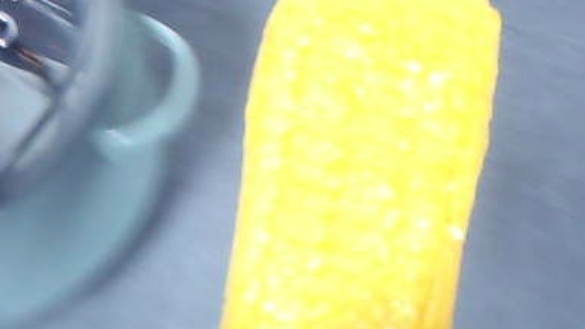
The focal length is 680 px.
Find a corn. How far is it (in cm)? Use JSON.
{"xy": [349, 264], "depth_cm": 9.5}
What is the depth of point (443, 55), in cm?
9.9
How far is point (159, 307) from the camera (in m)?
0.42
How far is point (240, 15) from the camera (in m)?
0.49
